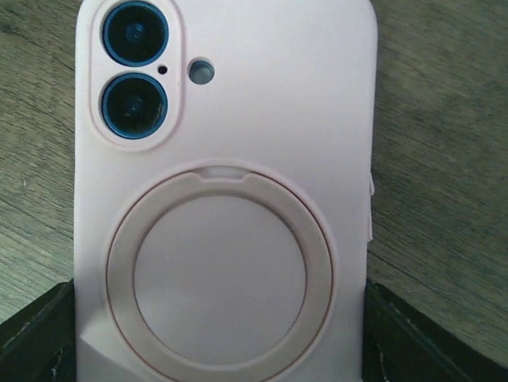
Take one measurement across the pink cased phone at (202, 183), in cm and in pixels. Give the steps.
Physical size: about 7.3 cm
Edges: (75, 183), (373, 184)
Size in pixels = sqrt((373 - 75)^2 + (184 - 183)^2) = 298 px
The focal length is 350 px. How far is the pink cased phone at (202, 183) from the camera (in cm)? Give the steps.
Depth = focal length * physical size / size in pixels = 350 * 7.3 / 298 = 8.6 cm
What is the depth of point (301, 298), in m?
0.084
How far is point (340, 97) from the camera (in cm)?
8.3
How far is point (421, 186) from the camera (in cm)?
9.9
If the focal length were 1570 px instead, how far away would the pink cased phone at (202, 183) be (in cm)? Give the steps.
Depth = focal length * physical size / size in pixels = 1570 * 7.3 / 298 = 38.5 cm
